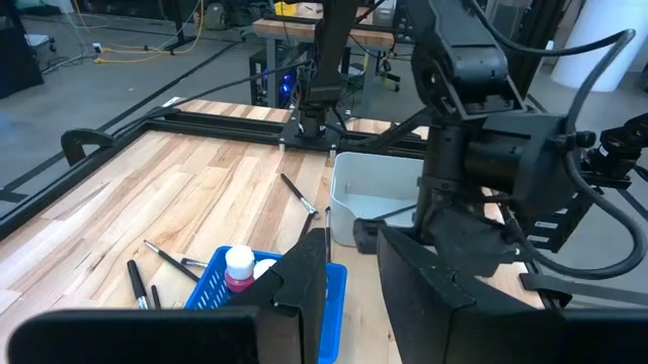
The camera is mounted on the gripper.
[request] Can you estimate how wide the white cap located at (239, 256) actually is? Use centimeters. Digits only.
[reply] 2.6
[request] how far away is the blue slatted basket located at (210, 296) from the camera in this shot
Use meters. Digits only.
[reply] 0.355
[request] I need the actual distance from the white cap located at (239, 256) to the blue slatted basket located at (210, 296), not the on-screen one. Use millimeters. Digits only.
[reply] 77
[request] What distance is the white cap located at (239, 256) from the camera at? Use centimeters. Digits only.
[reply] 31.8
